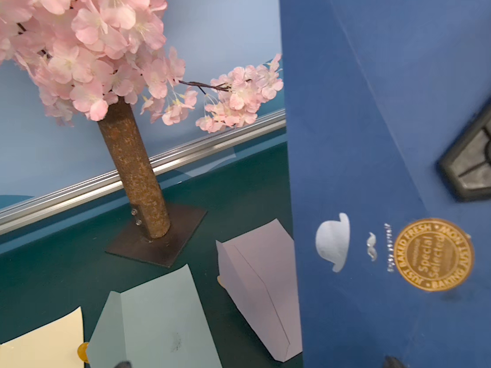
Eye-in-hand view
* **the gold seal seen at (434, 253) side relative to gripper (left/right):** Right
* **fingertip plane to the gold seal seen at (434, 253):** 0.016 metres
